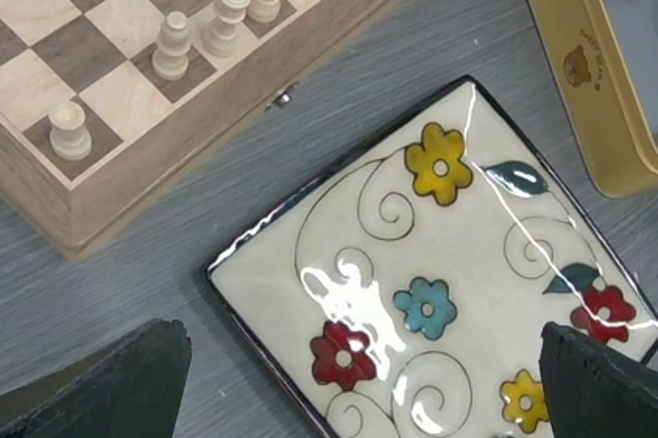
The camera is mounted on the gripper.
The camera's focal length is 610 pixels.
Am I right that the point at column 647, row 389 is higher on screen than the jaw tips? No.
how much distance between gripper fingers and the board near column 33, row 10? Approximately 24.8 cm.
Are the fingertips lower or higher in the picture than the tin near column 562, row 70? Lower.
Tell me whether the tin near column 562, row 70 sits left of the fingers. No.
